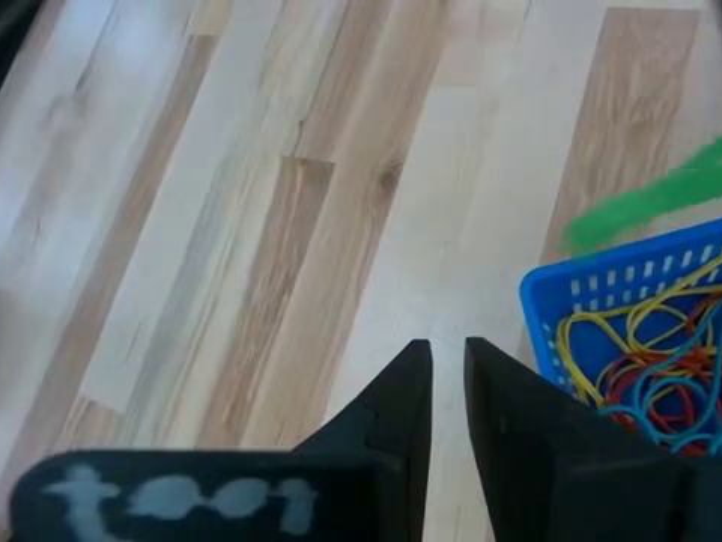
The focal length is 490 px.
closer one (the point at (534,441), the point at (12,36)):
the point at (534,441)
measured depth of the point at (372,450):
60 millimeters
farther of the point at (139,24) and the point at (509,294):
the point at (139,24)
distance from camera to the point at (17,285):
381 millimeters
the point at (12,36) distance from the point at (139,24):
145 millimeters
